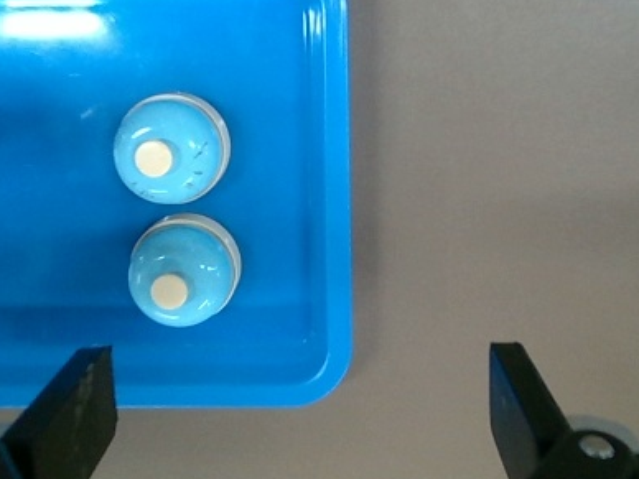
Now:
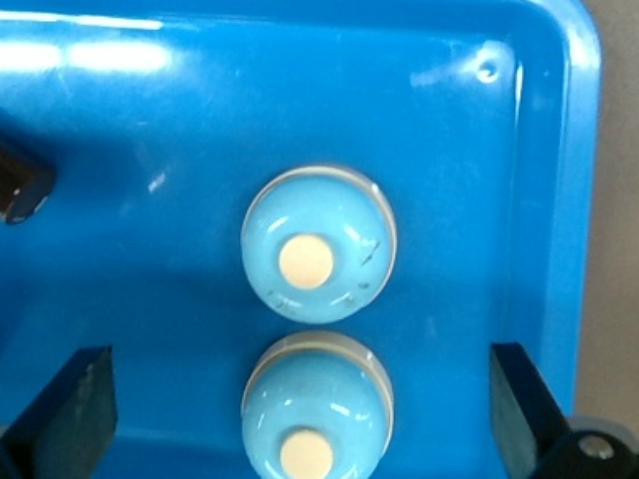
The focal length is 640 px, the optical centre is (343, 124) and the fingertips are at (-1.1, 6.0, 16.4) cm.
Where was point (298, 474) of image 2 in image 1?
[164, 304]
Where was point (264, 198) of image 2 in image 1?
[127, 120]
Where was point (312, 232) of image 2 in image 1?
[156, 139]
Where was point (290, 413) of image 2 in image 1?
[158, 265]
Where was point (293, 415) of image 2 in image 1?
[160, 266]
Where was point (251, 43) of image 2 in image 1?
[112, 9]
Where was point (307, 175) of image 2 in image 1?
[157, 100]
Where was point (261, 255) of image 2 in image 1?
[124, 159]
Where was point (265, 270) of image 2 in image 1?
[128, 168]
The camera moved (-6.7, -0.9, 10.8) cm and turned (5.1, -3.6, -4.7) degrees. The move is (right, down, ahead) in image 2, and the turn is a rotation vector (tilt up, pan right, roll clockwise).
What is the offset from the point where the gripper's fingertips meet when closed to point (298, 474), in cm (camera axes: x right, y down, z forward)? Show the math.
Same point in image 1: (164, 304)
Lens distortion: small
With the camera's turn undone = (164, 304) rotated by (-5.1, 3.6, 4.7) degrees = (186, 350)
Parallax in y = 350 - 474 = -124 px
Pixels from centre = 350 - 124 = 226 px
Depth = (focal length · move down - pixels from centre · move ahead) / parallax = (640 · (-0.9) - 226 · 10.8) / (-124) = (-576 - 2440.8) / (-124) = -3016.8 / (-124) = 24.3 cm
Right of the camera ≈ -1.7 cm
Down from the camera ≈ 13.4 cm
Offset = (right, down, depth) - fingertips = (-1.7, 13.4, 24.3) - (-1.1, 6.0, 16.4) = (-0.6, 7.4, 7.9) cm
If I closed now, would that point be between the fingertips? no
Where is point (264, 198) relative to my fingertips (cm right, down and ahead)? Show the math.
Same point in image 1: (127, 120)
Lens distortion: small
With the camera's turn undone = (127, 120) rotated by (-5.1, 3.6, 4.7) degrees = (169, 161)
Parallax in x = 169 - 264 = -95 px
Pixels from centre = 169 - 343 = -174 px
Depth = (focal length · move right - pixels from centre · move ahead) / parallax = (640 · (-6.7) - (-174) · 10.8) / (-95) = (-4288 - (-1879.2)) / (-95) = -2408.8 / (-95) = 25.4 cm
Right of the camera = (x - centre x) · depth / focal length = (264 - 343) · 25.4 / 640 = -3.1 cm
Down from the camera = (y - centre y) · depth / focal length = (198 - 124) · 25.4 / 640 = 2.9 cm
Offset = (right, down, depth) - fingertips = (-3.1, 2.9, 25.4) - (-1.1, 6.0, 16.4) = (-2.0, -3.1, 9.0) cm
If I closed now, would that point be between the fingertips? no
